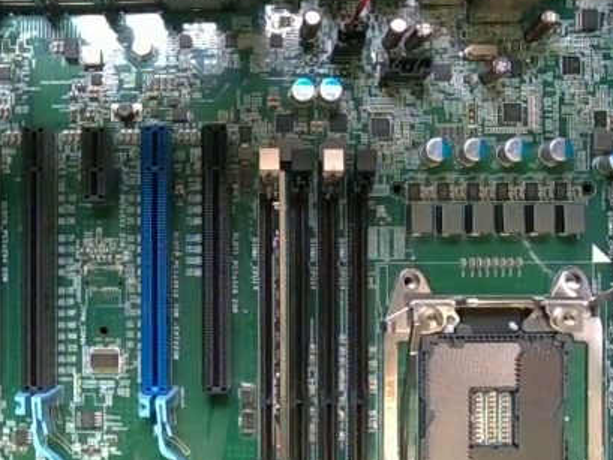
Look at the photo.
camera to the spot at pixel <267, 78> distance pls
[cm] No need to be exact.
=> 21 cm.
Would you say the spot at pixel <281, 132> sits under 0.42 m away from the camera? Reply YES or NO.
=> YES.
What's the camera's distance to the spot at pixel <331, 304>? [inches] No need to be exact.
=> 8 in.
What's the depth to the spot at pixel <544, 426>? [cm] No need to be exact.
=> 21 cm.
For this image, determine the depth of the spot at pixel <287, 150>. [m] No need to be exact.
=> 0.21 m.
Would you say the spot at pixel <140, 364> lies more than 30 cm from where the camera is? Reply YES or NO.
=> NO.
